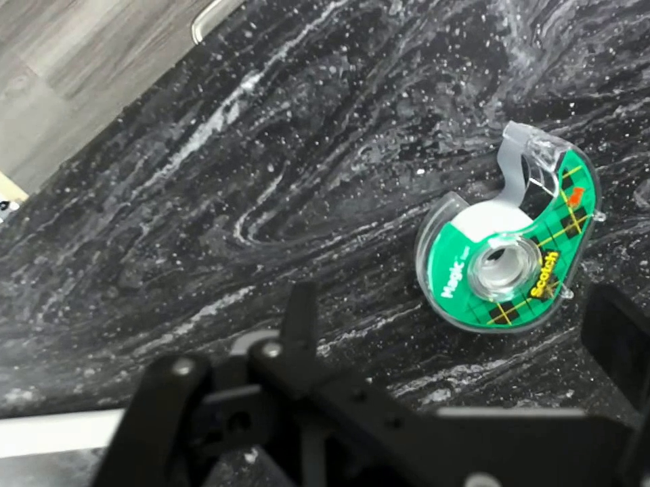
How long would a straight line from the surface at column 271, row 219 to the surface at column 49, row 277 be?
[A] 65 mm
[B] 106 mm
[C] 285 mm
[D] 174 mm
[B]
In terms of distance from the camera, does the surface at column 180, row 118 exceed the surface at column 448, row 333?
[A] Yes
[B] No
[B]
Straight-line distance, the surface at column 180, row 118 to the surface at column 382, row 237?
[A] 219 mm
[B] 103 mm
[B]
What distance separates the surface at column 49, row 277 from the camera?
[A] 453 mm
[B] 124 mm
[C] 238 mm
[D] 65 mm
[C]
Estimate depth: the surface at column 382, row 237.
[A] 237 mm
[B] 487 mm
[A]
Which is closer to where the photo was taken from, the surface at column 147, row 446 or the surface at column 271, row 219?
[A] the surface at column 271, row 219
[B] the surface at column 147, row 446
[B]
